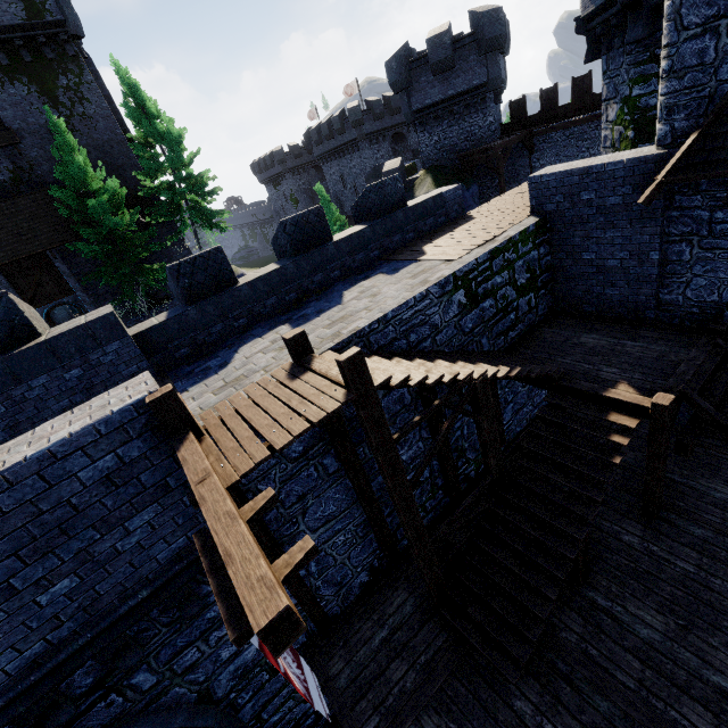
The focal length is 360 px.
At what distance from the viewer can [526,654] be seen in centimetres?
635

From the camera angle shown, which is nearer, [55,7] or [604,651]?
[604,651]

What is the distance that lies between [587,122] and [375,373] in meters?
23.6

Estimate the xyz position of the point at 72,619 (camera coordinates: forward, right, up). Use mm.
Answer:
(4770, -3823, -3346)

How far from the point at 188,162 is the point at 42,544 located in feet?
83.5

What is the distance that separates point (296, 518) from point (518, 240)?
8333mm

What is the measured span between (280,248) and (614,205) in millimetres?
8372

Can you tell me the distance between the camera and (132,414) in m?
4.63

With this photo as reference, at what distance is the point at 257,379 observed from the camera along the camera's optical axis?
6.47 meters

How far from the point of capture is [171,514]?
5.21m

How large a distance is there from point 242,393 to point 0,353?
4918 millimetres

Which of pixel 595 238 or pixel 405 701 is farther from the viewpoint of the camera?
pixel 595 238

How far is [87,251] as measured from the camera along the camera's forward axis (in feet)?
66.5

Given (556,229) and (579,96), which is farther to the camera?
(579,96)

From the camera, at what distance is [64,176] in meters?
19.6

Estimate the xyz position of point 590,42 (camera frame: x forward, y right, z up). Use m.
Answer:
(12.45, 7.76, 10.99)

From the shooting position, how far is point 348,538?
8.11 metres

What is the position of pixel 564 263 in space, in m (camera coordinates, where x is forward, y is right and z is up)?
(10.05, 5.55, 2.78)

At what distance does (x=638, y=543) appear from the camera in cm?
787

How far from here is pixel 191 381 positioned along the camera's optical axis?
7355 mm

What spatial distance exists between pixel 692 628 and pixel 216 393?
947 cm

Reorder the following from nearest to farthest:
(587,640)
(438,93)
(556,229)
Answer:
1. (587,640)
2. (556,229)
3. (438,93)

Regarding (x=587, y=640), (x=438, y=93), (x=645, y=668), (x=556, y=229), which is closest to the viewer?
(x=645, y=668)
